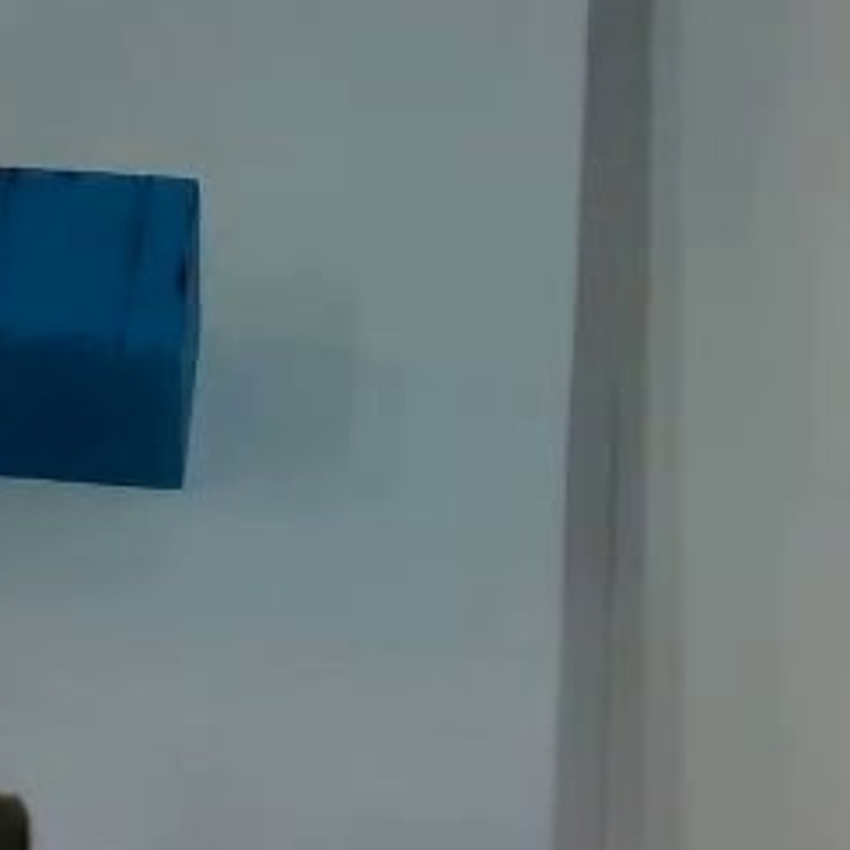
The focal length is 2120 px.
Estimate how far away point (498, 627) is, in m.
0.44
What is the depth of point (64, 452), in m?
0.46
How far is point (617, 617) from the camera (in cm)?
44.4
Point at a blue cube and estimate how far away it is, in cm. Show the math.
Pixel: (75, 320)
Opposite edges: (63, 477), (85, 174)
Size in pixels = sqrt((85 - 63)^2 + (477 - 174)^2) = 304 px
True size: about 6.6 cm
Depth = focal length * true size / size in pixels = 2120 * 6.6 / 304 = 46.0 cm
